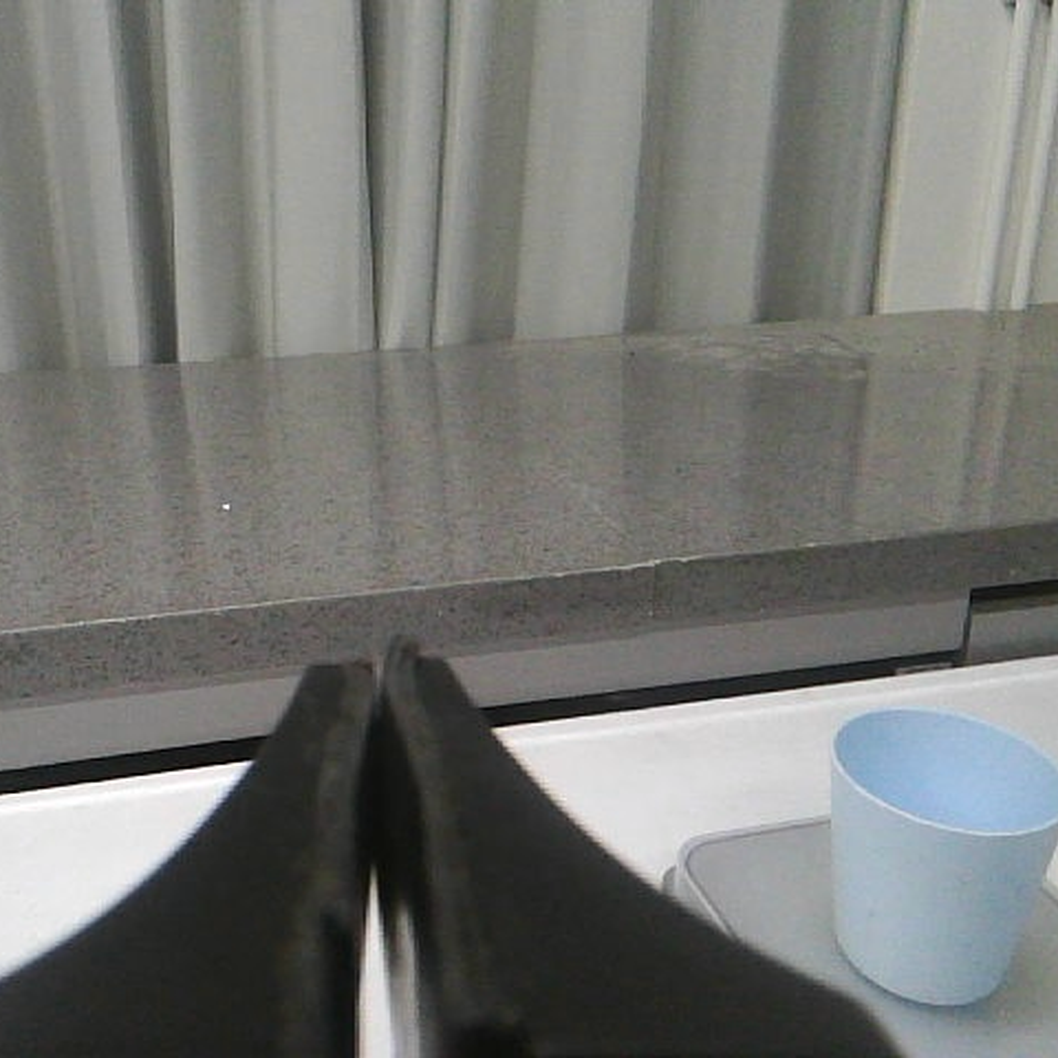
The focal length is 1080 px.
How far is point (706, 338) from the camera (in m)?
1.183
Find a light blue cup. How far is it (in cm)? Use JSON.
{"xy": [918, 860], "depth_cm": 35.2}
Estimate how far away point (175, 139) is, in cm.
108.1
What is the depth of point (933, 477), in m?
0.728
